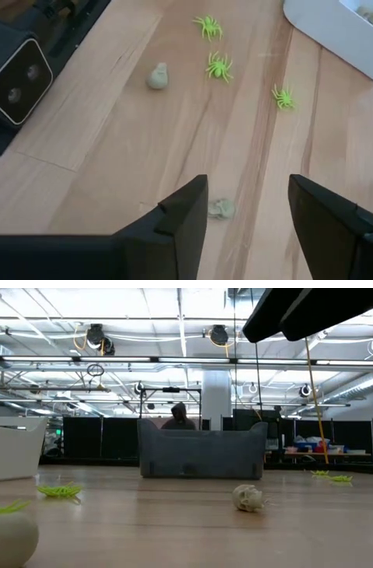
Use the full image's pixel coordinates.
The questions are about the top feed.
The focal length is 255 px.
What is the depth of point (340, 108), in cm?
30.1
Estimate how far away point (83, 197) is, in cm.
17.0
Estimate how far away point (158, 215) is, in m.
0.070
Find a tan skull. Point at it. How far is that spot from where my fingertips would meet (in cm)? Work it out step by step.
Where the fingertips would meet: pixel (248, 183), depth: about 10.9 cm
Tan skull: pixel (221, 208), depth: about 20.4 cm
Forward = object depth - fingertip depth = 20.4 - 10.9 = 9.5 cm
Right of the fingertips: about -1.3 cm
Down from the fingertips: about 3.6 cm
Straight-line distance = sqrt(forward^2 + right^2 + down^2) = sqrt(9.5^2 + (-1.3)^2 + 3.6^2) = 10.2 cm
